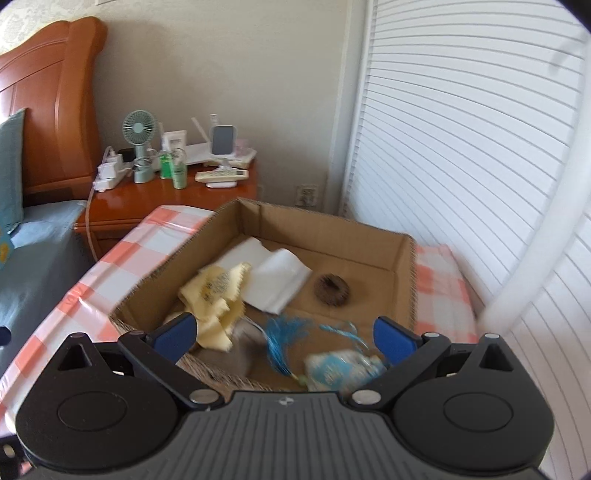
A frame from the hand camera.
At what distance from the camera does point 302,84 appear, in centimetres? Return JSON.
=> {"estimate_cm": 78.3}
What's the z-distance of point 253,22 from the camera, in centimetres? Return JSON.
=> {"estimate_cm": 62.6}
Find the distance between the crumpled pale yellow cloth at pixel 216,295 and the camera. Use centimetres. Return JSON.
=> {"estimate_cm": 28.7}
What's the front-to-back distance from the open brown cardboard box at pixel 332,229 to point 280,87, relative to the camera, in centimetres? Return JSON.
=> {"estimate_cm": 41.8}
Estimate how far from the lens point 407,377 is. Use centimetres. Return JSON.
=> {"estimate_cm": 6.8}
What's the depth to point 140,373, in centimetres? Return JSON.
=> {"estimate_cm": 7.2}
